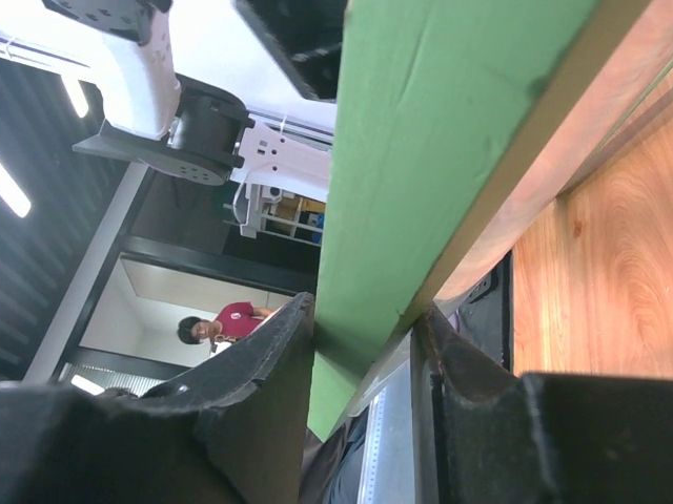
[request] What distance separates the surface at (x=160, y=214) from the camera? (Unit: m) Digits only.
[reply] 4.498
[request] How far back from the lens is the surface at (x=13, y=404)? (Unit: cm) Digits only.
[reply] 3.5
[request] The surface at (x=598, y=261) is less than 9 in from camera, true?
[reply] no
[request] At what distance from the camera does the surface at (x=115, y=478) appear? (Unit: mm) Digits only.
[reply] 45
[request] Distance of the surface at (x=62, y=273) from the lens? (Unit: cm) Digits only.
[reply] 393.0
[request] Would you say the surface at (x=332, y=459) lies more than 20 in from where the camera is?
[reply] yes
